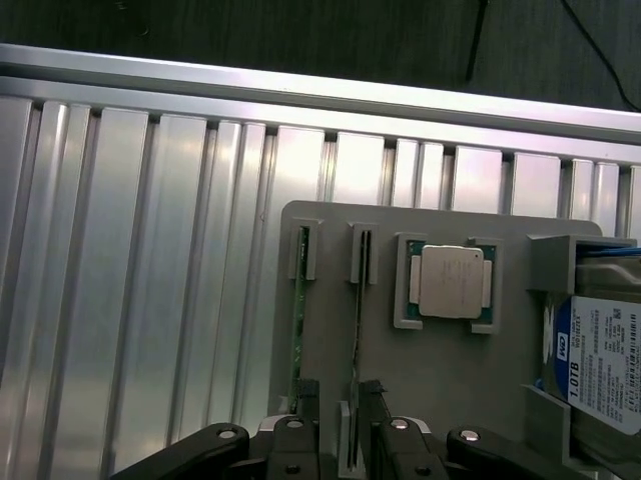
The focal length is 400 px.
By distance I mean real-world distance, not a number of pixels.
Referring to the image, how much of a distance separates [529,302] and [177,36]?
1.21 metres

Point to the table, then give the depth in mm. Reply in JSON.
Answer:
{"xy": [149, 251], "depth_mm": 257}

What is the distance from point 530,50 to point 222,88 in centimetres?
123.1

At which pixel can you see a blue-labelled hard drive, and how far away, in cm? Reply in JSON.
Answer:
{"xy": [601, 360], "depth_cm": 19.2}

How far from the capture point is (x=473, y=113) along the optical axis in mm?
266

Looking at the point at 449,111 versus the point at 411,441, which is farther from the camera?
the point at 449,111

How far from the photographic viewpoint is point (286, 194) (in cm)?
26.0

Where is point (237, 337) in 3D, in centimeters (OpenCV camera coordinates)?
(-5.3, 6.0, 25.4)

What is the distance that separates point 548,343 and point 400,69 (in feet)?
3.52

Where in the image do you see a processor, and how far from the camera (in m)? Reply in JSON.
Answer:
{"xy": [450, 283], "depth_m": 0.237}

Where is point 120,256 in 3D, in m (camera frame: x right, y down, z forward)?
(-0.130, 0.008, 0.256)

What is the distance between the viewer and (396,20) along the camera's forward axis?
115.2 centimetres

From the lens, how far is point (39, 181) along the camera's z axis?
25.9 centimetres

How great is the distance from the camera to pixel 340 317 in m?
0.25

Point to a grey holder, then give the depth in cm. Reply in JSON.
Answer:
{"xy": [440, 360], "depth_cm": 24.6}

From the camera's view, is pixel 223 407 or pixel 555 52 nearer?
pixel 223 407

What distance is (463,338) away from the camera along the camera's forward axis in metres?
0.25

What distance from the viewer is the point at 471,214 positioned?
25.4cm

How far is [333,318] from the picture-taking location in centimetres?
24.7

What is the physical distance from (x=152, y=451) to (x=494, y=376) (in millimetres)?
222

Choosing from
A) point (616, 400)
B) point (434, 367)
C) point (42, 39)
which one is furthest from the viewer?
point (42, 39)
